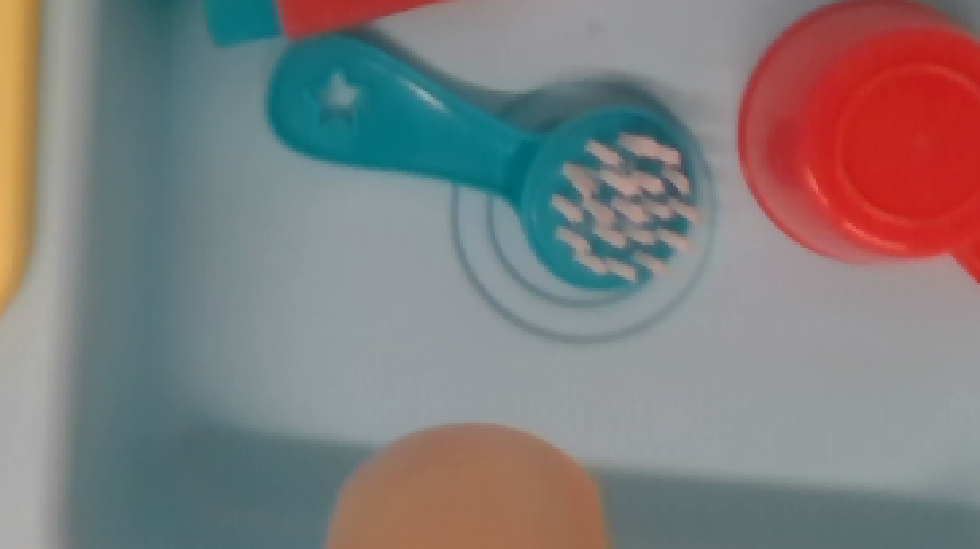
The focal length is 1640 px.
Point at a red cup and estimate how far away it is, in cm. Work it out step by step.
Location: (884, 127)
Edges: (885, 259), (955, 27)
Span in pixels = sqrt((955 - 885)^2 + (259 - 27)^2) = 242 px
Physical span ≈ 4.7 cm
Distance from the camera = focal length * physical span / span in pixels = 1640 * 4.7 / 242 = 31.9 cm
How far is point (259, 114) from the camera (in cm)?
36.3
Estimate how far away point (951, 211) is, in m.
0.321
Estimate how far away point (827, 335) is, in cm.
36.8
